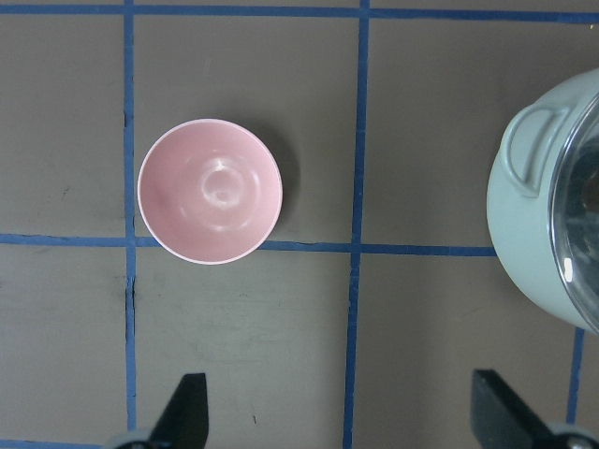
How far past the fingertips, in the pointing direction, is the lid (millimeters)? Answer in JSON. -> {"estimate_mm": 249}
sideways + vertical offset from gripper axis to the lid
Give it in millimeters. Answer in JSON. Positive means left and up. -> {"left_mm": -242, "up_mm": 53}
